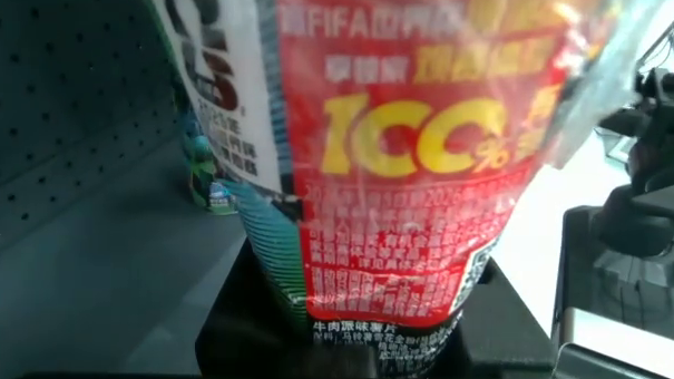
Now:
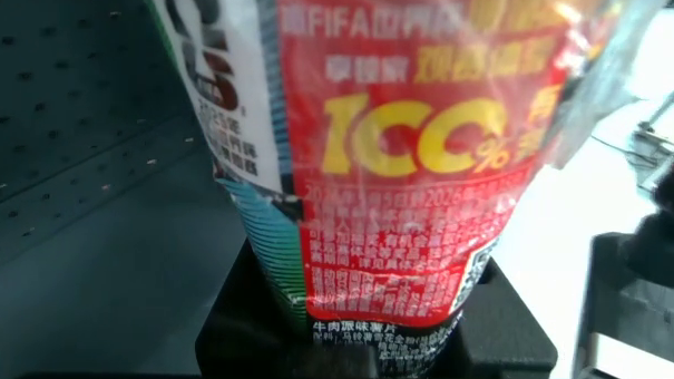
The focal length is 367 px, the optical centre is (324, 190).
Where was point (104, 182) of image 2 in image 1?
[74, 179]
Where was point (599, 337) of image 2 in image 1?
[575, 311]
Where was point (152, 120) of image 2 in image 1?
[119, 114]
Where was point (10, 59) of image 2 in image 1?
out of view
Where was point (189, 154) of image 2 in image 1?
[162, 147]
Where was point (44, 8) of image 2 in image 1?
out of view
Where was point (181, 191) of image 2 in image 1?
[154, 185]
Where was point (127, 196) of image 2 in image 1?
[98, 194]
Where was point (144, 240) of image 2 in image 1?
[118, 238]
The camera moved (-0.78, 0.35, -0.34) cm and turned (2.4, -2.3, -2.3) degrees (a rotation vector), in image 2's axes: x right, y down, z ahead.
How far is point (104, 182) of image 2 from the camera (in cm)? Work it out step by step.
Same point in image 1: (74, 179)
Lens distortion: small
With the camera's turn undone = (74, 179) rotated by (-2.4, 2.3, 2.3) degrees = (96, 185)
Parallax in x = 96 - 104 = -8 px, too small to triangulate
Depth ~ 33.0 cm
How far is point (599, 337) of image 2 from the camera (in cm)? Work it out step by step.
Same point in image 1: (575, 311)
Lens distortion: small
With the camera's turn undone = (575, 311) rotated by (-2.4, 2.3, 2.3) degrees = (596, 343)
Parallax in y = 343 - 337 = 6 px, too small to triangulate
Depth ~ 43.1 cm
